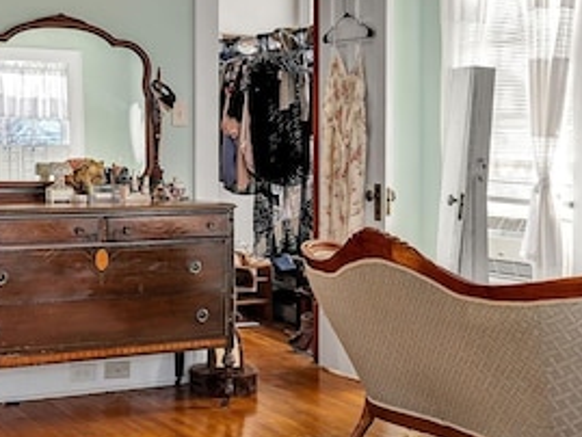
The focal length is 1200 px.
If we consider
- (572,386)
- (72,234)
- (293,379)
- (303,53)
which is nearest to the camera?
(572,386)

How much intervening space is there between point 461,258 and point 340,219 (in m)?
0.74

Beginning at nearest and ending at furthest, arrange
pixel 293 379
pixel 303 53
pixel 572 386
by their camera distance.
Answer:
pixel 572 386
pixel 293 379
pixel 303 53

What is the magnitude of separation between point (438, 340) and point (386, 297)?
0.77ft

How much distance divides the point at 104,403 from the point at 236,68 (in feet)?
9.49

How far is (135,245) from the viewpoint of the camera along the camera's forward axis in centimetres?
519

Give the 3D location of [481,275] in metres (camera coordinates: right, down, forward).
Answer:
(0.88, 0.27, 5.57)

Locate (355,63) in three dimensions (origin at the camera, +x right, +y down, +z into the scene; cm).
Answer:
(32, -77, 599)

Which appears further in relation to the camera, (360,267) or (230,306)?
(230,306)

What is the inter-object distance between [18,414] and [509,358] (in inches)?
105

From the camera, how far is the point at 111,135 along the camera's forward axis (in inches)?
225

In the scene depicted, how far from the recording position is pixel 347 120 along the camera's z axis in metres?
6.06

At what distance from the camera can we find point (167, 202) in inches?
215

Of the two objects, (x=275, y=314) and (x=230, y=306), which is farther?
(x=275, y=314)

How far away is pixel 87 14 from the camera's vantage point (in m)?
5.64

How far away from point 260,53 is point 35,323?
3.16 meters

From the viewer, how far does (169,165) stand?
19.2ft

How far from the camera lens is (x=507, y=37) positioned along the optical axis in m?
5.83

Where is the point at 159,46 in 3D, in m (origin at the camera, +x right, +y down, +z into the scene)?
(-0.64, -0.83, 5.82)

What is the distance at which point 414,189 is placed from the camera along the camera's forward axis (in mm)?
6546

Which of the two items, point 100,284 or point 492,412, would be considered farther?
point 100,284

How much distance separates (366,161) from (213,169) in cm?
76

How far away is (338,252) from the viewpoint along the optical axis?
13.1ft
